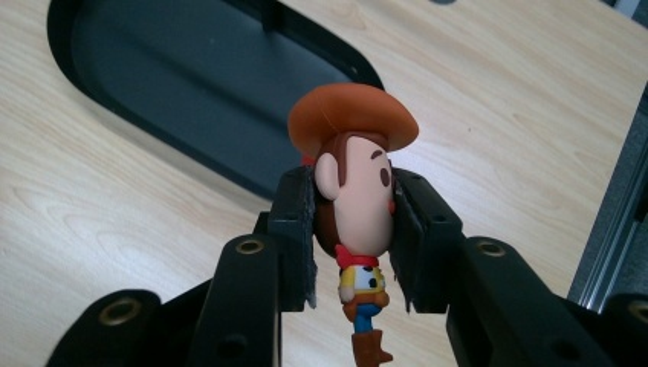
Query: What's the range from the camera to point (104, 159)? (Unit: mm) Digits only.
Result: 280
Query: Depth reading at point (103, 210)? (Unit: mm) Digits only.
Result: 275
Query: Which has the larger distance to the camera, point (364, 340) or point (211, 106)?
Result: point (211, 106)
